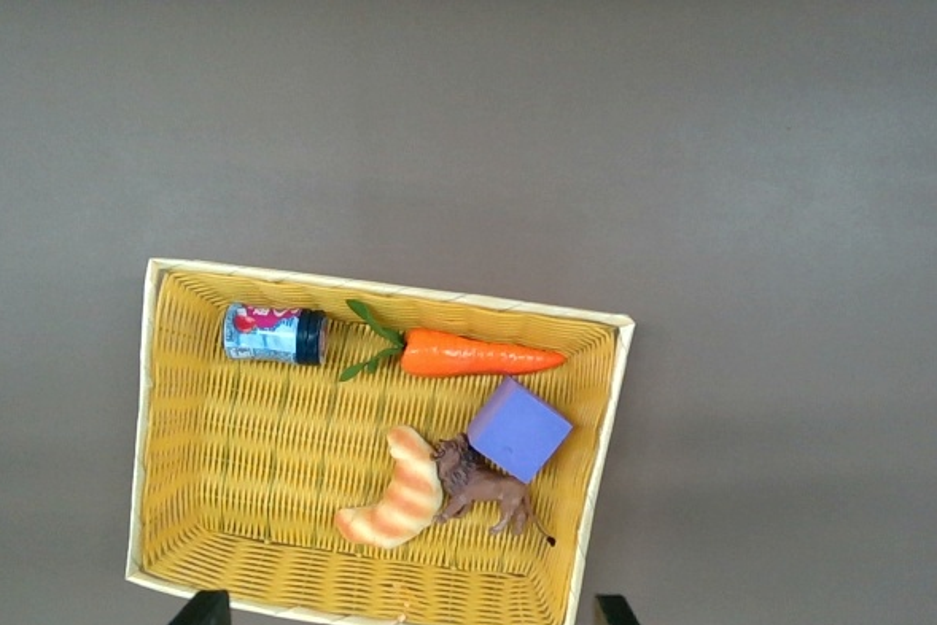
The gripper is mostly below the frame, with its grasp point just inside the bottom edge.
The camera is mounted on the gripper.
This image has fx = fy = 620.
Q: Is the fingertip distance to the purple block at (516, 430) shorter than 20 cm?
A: No.
